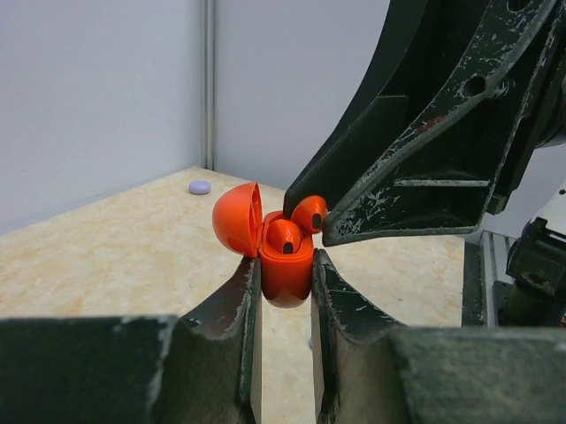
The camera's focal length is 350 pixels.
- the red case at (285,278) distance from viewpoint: 5 inches
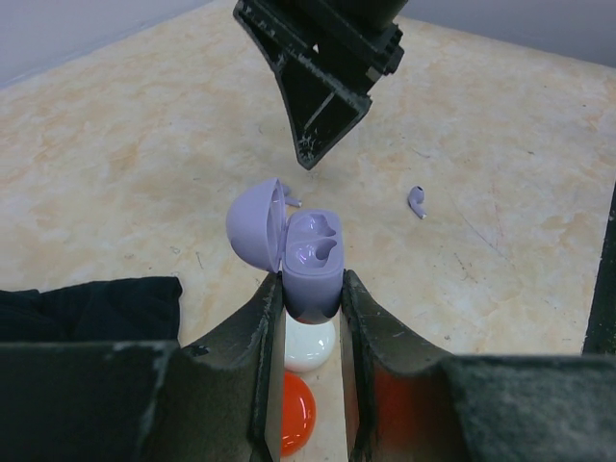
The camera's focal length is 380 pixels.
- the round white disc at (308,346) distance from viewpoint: 10 inches
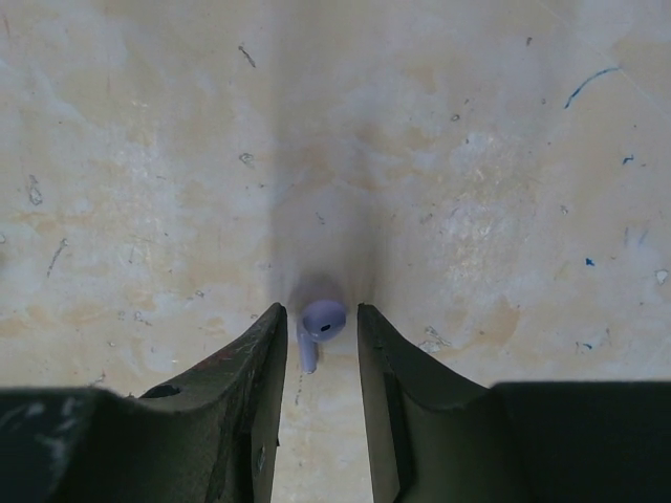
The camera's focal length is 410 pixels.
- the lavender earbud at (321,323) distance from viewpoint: 6 inches
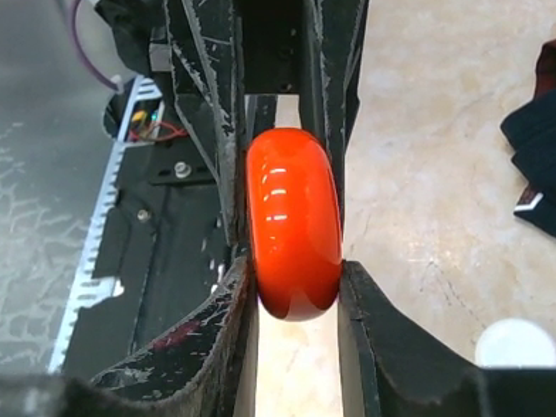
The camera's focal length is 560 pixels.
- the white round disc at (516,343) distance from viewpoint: 13 inches
